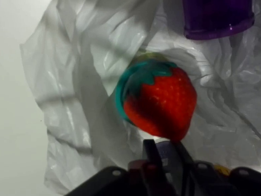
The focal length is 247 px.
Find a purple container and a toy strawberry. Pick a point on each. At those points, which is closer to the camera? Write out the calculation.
Purple container: at (218, 18), depth ~ 15.9 cm
Toy strawberry: at (166, 101), depth ~ 13.8 cm
Comparison: 13.8 < 15.9
Answer: toy strawberry
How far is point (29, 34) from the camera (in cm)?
21.2
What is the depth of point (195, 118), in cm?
22.4
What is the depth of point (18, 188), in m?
0.30
